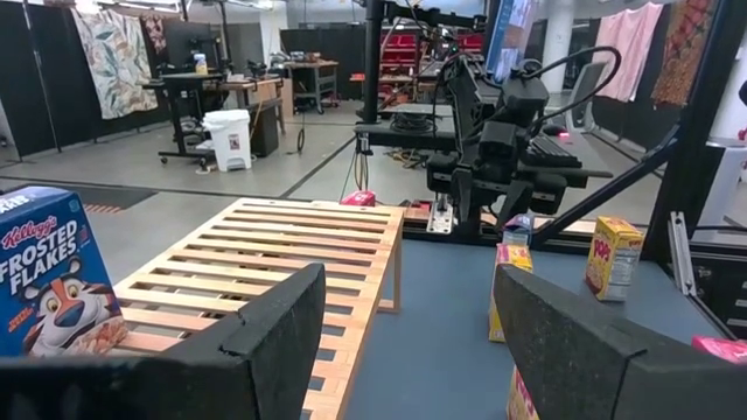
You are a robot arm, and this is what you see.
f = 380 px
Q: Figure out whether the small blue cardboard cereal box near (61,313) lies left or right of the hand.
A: Left
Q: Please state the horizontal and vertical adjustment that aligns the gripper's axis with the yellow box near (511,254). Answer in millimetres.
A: Right: 171 mm and down: 171 mm
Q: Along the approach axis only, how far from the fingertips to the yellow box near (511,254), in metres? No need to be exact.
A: 0.36 m
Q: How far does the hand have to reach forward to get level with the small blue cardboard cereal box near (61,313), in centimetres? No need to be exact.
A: 11 cm
